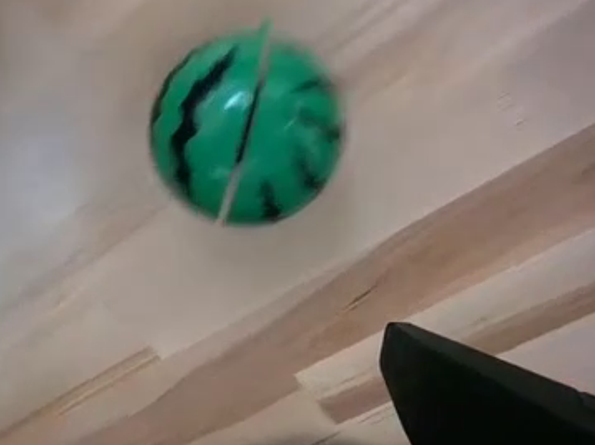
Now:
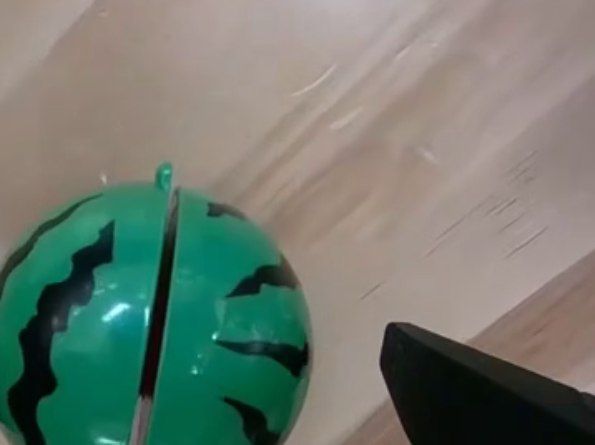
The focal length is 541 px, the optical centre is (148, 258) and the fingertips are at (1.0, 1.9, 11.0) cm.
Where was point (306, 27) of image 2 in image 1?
out of view
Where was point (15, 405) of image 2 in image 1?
[174, 143]
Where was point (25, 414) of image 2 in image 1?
[179, 148]
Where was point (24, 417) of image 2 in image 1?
[178, 149]
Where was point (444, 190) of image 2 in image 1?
[461, 75]
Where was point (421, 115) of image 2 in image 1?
[453, 17]
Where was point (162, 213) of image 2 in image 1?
[263, 47]
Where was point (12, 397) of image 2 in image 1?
[173, 138]
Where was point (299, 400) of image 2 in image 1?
[333, 161]
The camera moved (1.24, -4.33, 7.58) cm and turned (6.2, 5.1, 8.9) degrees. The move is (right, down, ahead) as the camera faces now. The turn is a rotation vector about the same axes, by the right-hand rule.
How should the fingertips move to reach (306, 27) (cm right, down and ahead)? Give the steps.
Match in image 1: out of view, so can't triangulate
Depth ≈ 11.5 cm
Right of the camera = (x - centre x) × depth / focal length = (306 - 148) × 11.5 / 541 = 3.4 cm
Down from the camera = (y - centre y) × depth / focal length = (27 - 258) × 11.5 / 541 = -4.9 cm
From the fingertips = (right, down, depth) - fingertips = (3.4, -4.9, 11.5) - (1.0, 1.9, 11.0) = (2.4, -6.8, 0.5) cm
Between the fingers? no
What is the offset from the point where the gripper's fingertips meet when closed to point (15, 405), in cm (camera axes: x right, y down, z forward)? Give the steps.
Match in image 1: (174, 143)
Lens distortion: small
Corrected for the turn = (174, 143) rotated by (-6.2, -5.1, -8.9) degrees = (113, 204)
Parallax in y = 204 - 405 = -201 px
Pixels from centre = 204 - 258 = -54 px
Depth = (focal length × move down - pixels from centre × move ahead) / parallax = (541 × (-4.33) - (-54) × 7.58) / (-201) = (-2342.53 - (-409.32)) / (-201) = -1933.21 / (-201) = 9.6 cm
Right of the camera = (x - centre x) × depth / focal length = (15 - 148) × 9.6 / 541 = -2.4 cm
Down from the camera = (y - centre y) × depth / focal length = (405 - 258) × 9.6 / 541 = 2.6 cm
From the fingertips = (right, down, depth) - fingertips = (-2.4, 2.6, 9.6) - (1.0, 1.9, 11.0) = (-3.4, 0.7, -1.4) cm
Between the fingers? maybe
